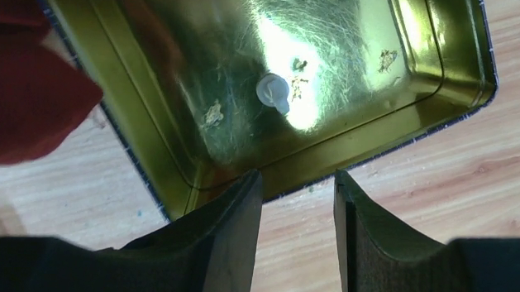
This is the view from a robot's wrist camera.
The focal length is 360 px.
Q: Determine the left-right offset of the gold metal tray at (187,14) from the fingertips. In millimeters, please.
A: left 59
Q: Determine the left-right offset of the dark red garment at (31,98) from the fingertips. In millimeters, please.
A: left 77
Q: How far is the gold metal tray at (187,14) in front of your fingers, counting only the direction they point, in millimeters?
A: 84
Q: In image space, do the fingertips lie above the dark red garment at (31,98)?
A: no
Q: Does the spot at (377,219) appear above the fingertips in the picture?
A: no
